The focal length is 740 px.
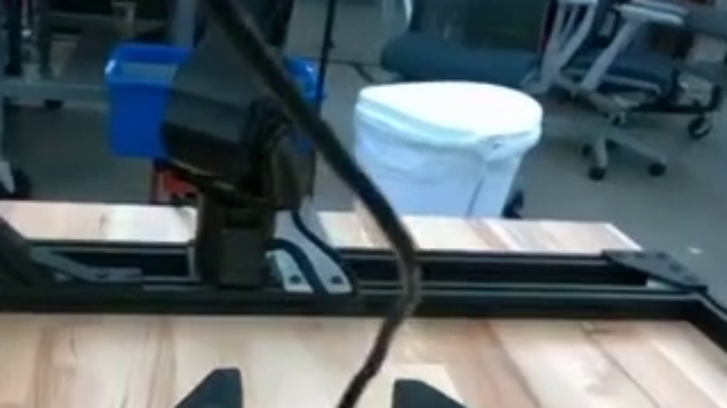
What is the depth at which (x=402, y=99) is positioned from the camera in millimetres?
1736

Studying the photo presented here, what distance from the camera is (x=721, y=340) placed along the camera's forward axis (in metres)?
0.59

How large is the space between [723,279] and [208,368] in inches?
101.49

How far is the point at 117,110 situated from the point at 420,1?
5.352 ft

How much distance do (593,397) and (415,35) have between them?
2.52 meters

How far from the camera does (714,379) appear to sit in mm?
539

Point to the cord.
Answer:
[384, 331]

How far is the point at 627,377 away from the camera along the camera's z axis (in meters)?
0.52

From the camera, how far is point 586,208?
3.10 m

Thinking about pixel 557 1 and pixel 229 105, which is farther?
pixel 557 1

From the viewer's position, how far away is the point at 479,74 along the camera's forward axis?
262.5 cm

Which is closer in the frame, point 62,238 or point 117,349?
point 117,349

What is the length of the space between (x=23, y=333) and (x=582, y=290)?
41.5 centimetres

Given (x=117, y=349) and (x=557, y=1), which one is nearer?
(x=117, y=349)

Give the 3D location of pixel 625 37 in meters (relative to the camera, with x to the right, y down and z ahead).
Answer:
(1.076, -0.686, 3.368)

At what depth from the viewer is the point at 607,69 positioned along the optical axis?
3445 millimetres

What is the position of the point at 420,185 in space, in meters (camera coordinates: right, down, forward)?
(0.119, -0.037, 1.693)

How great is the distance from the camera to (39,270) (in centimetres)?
46.4
